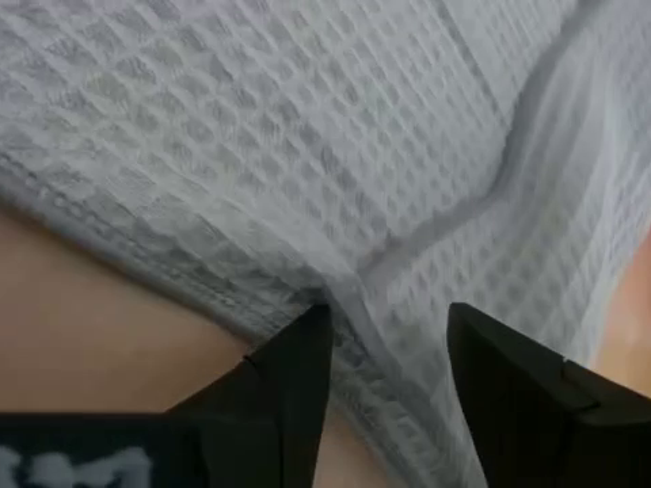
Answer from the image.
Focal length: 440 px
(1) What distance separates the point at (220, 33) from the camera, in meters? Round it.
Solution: 0.10
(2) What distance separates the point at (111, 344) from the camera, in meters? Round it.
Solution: 0.09
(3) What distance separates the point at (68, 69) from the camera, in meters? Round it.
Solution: 0.08
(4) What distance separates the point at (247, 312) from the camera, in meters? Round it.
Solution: 0.10
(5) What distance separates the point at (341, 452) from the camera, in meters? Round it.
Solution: 0.11
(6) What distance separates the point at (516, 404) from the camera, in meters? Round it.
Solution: 0.07
